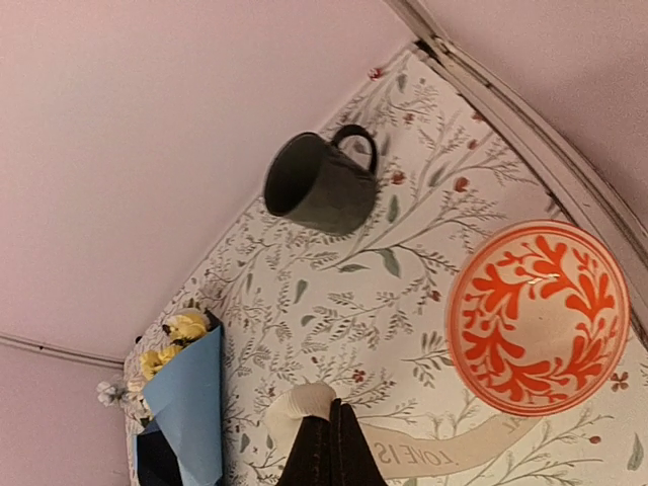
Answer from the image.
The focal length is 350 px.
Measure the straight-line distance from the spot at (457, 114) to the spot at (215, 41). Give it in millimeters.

296 millimetres

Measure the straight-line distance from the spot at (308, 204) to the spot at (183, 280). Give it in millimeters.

509 millimetres

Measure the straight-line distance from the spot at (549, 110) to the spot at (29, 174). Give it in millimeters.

695 millimetres

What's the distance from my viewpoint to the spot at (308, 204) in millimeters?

307 millimetres

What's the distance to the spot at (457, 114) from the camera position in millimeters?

314 millimetres

